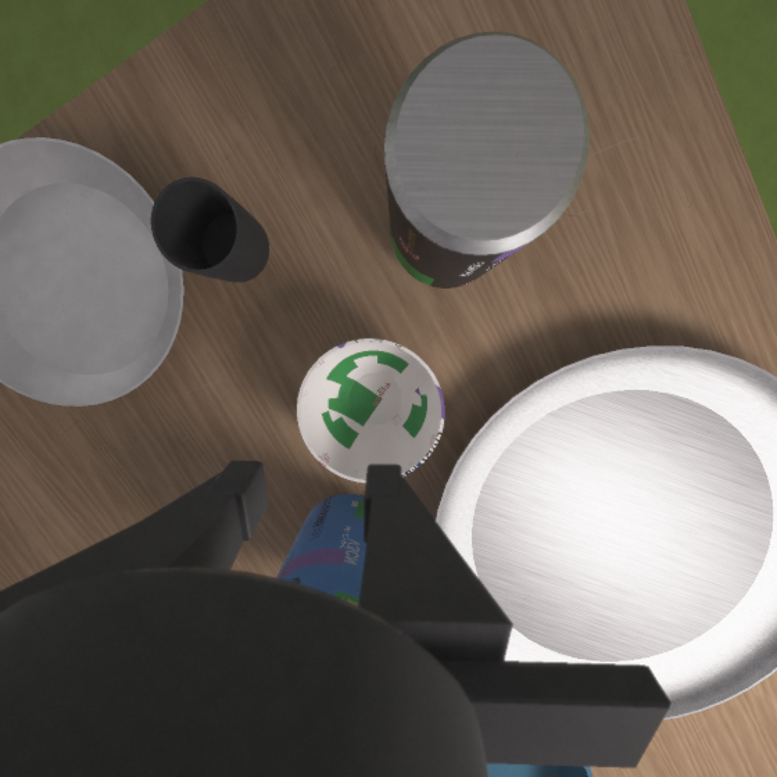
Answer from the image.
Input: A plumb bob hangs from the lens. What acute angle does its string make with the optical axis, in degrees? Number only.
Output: 9
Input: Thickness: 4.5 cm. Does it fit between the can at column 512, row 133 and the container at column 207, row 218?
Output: Yes
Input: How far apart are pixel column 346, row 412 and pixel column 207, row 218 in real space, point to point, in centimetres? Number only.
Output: 15.7
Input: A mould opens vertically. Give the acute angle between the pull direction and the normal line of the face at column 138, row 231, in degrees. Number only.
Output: 1
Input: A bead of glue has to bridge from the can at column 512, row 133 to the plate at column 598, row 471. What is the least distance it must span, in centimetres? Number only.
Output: 7.4
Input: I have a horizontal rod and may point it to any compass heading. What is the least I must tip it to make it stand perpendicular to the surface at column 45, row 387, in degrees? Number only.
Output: 50
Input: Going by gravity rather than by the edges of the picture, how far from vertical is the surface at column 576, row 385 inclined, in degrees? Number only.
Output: 70
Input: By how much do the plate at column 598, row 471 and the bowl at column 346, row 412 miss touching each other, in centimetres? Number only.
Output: 2.6
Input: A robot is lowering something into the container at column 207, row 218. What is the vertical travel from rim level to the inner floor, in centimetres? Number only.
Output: 4.5
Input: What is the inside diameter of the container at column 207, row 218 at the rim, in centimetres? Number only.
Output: 4.6
